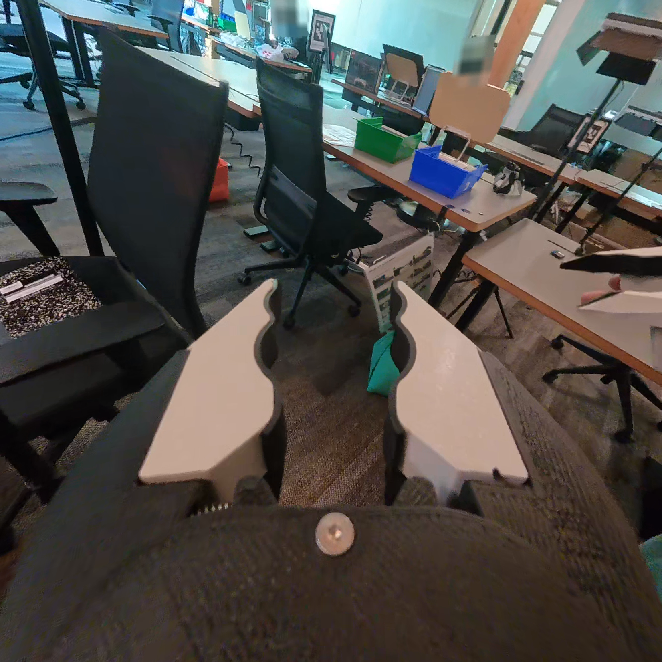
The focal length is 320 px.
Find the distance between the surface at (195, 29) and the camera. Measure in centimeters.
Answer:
about 426.9 cm
